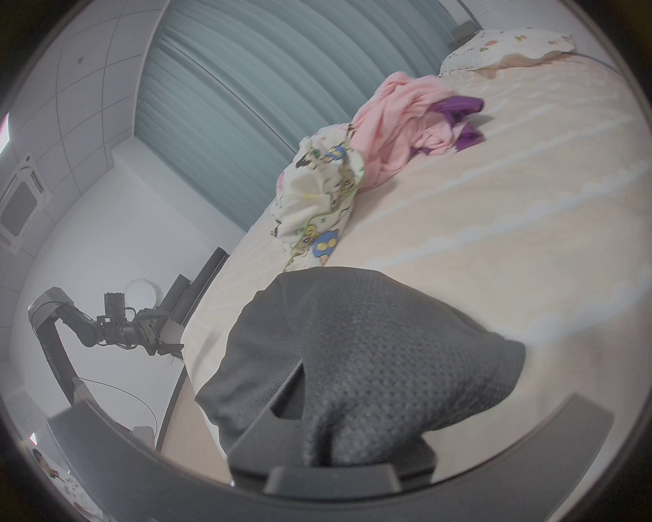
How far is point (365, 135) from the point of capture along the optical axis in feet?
0.726

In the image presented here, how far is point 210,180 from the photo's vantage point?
77.41 inches

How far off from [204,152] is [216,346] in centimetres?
231.0

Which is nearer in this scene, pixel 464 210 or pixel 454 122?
pixel 464 210

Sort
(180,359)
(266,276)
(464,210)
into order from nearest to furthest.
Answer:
(464,210), (266,276), (180,359)

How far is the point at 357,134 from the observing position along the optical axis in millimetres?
232

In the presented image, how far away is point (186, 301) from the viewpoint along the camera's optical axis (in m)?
1.850

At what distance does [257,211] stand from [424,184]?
7.785 feet

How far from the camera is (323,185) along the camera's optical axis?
19.1cm

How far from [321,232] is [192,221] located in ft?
8.992

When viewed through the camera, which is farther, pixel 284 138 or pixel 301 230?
pixel 284 138

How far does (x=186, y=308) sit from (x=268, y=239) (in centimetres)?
210.8

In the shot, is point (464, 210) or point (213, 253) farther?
point (213, 253)

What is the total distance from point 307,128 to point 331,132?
1376mm

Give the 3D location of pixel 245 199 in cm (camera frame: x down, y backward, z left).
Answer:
(-81.1, -210.5, 104.1)

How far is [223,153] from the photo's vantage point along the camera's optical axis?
161.8 cm

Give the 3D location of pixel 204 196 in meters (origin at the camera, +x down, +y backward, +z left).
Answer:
(-0.970, -2.220, 1.811)

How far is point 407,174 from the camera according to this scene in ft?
0.709

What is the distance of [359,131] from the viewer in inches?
8.97

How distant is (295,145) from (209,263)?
74.11 inches

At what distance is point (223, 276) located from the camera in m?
0.812

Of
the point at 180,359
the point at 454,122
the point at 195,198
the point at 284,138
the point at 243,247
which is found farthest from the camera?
the point at 195,198

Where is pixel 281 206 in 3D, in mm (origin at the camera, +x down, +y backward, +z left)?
(-70, -215, 56)
